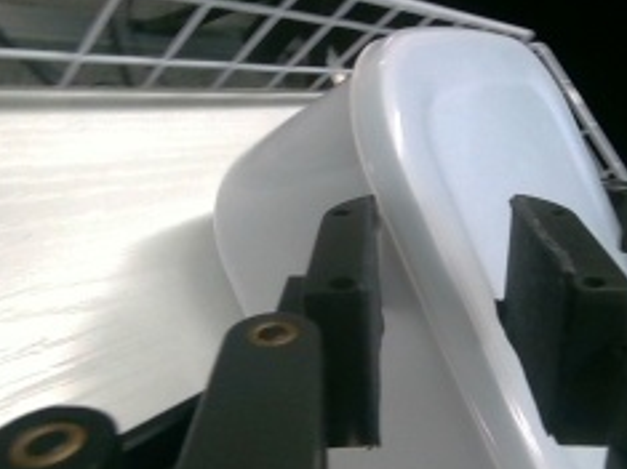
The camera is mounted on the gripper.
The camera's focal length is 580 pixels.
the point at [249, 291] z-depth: 0.20 m
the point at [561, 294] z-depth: 0.08 m
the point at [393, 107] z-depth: 0.15 m
